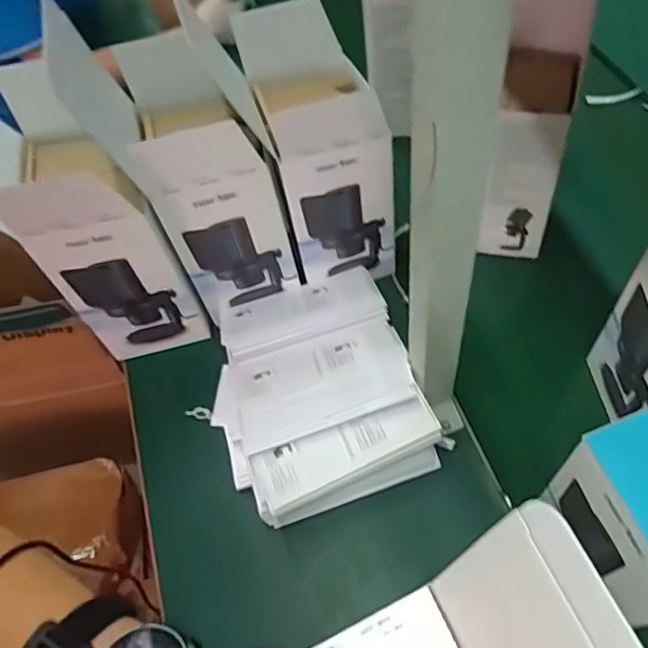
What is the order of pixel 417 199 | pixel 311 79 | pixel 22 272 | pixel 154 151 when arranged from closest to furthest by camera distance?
1. pixel 417 199
2. pixel 154 151
3. pixel 311 79
4. pixel 22 272

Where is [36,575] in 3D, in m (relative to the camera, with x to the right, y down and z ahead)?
(-0.168, 0.148, 0.372)

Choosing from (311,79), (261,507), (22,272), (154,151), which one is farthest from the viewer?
(22,272)

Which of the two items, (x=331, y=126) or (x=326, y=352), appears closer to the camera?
(x=331, y=126)

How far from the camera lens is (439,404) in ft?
2.146

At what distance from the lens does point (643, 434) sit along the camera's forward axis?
15.27 inches

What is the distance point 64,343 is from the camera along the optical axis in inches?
42.57

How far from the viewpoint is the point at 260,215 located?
1.974 feet

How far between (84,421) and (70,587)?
2.898 feet

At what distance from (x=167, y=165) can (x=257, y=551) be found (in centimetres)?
38.5

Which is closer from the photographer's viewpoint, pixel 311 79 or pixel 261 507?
pixel 261 507

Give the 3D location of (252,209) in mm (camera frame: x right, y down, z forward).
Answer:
(-71, -116, 591)

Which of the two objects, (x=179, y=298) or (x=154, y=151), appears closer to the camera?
(x=154, y=151)

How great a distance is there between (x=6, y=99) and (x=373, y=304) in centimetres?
43.3

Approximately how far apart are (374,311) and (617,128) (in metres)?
0.570

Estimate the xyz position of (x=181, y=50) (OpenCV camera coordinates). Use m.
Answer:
(-0.142, -0.274, 0.583)

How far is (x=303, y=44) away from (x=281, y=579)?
21.59 inches

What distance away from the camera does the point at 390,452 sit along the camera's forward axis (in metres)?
0.588

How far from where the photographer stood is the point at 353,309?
2.226 feet

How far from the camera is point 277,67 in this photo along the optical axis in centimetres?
62.9

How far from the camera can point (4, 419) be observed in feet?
3.818

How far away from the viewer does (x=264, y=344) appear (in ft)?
2.211

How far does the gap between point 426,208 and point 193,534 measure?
16.02 inches
